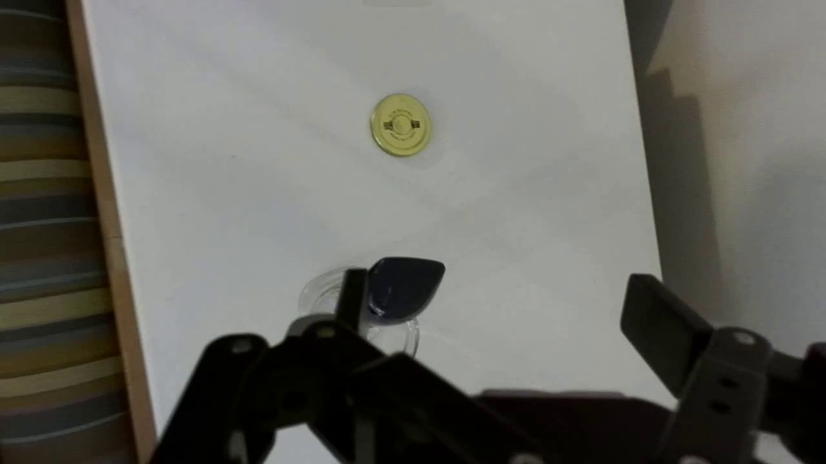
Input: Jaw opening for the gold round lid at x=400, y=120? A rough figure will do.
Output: about 7 cm
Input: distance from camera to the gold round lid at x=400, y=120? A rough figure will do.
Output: about 51 cm
